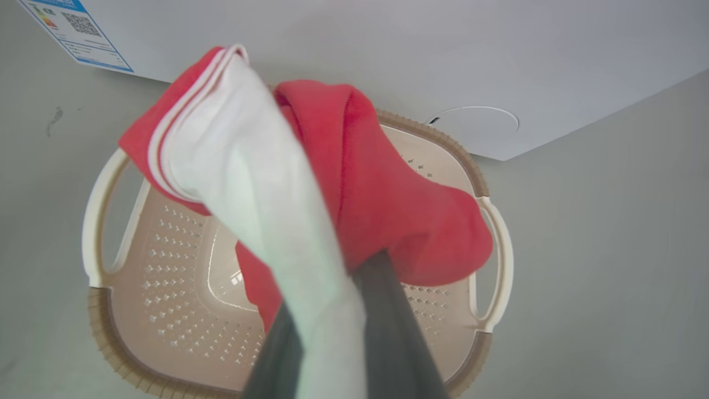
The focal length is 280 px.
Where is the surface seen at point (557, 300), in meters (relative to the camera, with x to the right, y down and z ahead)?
(0.333, 0.165, 0.445)

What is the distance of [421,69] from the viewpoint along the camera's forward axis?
0.269 meters

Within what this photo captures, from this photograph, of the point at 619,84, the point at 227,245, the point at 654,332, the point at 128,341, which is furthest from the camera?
the point at 654,332

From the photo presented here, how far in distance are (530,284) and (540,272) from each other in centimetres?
3.1

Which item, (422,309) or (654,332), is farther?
(654,332)

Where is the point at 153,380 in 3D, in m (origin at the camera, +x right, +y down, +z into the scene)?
(-0.134, 0.120, 0.177)

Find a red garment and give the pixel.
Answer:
(399, 223)

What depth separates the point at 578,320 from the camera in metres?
0.443

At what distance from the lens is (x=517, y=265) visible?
0.445m

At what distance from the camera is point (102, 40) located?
0.289m

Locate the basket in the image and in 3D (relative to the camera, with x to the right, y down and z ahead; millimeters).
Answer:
[98, 318], at (-169, 79, 174)

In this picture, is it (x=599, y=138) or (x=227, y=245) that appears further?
(x=599, y=138)

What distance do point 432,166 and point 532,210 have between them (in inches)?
11.71

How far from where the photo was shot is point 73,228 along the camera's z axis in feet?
1.036

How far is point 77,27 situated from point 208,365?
1.243 feet

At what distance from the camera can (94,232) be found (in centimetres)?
17.5

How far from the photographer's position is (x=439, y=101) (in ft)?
1.024

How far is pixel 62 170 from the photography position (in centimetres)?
32.7

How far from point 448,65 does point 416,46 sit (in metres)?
0.038
